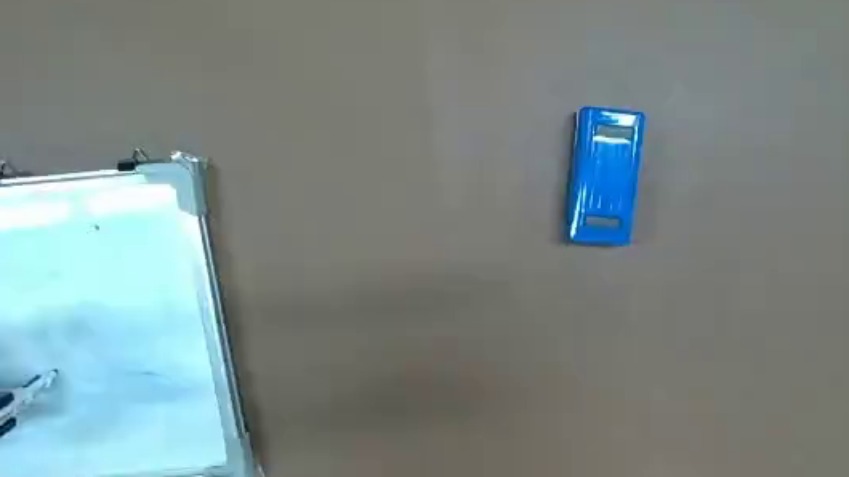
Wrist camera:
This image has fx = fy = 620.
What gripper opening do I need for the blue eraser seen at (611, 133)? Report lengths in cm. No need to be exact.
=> The blue eraser seen at (611, 133): about 5 cm.
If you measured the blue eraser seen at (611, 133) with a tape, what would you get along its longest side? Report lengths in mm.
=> My estimate is 107 mm.
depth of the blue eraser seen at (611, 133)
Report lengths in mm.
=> The blue eraser seen at (611, 133) sits about 498 mm away.
